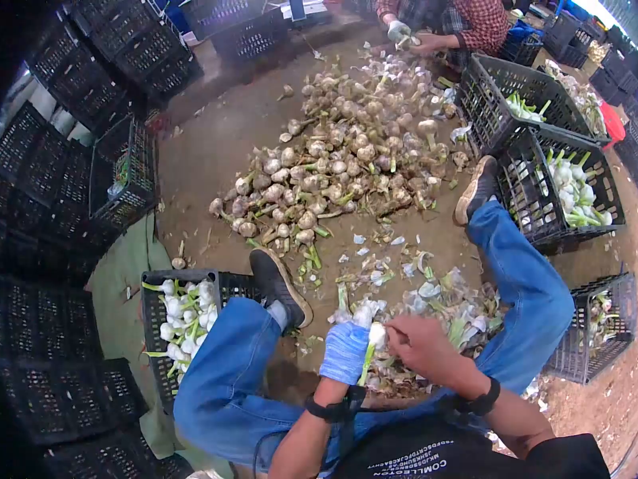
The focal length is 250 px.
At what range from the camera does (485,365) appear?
1.140ft

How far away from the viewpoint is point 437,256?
64.3 centimetres

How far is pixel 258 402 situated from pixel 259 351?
0.457ft

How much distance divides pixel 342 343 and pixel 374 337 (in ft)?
0.162

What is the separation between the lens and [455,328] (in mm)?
545

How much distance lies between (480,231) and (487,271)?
0.118 meters

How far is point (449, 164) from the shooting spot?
2.352ft

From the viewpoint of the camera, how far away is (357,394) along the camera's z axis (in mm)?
348

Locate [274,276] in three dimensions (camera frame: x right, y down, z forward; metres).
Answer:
(-0.126, 0.104, 0.681)

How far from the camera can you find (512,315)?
1.211 feet

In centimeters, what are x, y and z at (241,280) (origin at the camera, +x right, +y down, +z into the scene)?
(-21.8, 11.2, 65.0)

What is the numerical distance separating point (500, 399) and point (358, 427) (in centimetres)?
26.8

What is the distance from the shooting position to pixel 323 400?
12.40 inches

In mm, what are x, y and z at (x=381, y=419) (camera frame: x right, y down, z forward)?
(112, 357, 379)

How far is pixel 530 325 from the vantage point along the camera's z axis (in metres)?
0.320

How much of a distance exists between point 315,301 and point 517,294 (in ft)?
1.768

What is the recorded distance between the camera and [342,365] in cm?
32.4
